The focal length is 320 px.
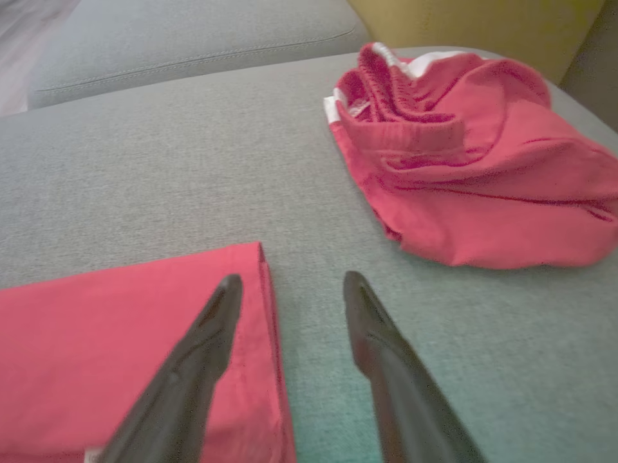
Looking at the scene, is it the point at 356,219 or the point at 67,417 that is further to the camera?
the point at 356,219

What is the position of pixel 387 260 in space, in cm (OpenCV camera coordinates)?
(4.2, 1.6, 17.3)

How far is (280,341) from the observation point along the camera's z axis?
0.475 feet

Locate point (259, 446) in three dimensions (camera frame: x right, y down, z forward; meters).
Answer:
(-0.018, 0.079, 0.108)

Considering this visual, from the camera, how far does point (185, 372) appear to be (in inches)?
2.68

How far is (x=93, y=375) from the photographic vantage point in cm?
11.8

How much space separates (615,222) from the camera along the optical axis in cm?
16.5

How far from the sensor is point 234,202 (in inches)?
7.82

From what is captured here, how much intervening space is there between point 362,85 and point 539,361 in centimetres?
19.6

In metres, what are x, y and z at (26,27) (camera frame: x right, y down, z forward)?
(-1.623, -1.180, 1.730)

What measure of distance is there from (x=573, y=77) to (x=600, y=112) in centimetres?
7.5

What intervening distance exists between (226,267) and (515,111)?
0.658 feet

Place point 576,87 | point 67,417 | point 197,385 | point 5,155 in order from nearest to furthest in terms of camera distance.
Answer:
point 197,385 < point 67,417 < point 5,155 < point 576,87

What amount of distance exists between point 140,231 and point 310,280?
0.349ft

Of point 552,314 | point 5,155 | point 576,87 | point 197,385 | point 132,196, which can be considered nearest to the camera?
point 197,385

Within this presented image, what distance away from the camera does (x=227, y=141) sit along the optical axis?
23.9cm

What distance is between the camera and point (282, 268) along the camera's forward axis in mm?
169

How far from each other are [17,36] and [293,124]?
2.355 m

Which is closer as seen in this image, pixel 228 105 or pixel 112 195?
pixel 112 195

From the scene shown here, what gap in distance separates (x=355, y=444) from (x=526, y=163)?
156 millimetres

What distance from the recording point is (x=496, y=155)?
0.554 ft

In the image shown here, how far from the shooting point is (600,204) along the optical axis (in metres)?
0.169

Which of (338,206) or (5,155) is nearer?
(338,206)
